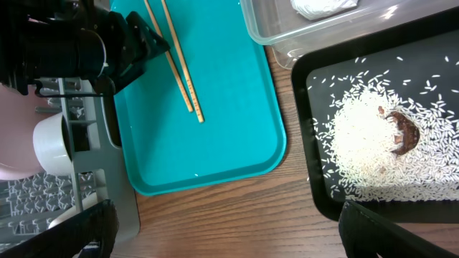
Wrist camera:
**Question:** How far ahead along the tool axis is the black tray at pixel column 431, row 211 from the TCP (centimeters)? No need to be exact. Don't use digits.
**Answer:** Eleven centimetres.

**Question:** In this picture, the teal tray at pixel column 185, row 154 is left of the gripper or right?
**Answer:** Left.

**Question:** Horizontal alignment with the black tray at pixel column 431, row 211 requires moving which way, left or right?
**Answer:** Right.

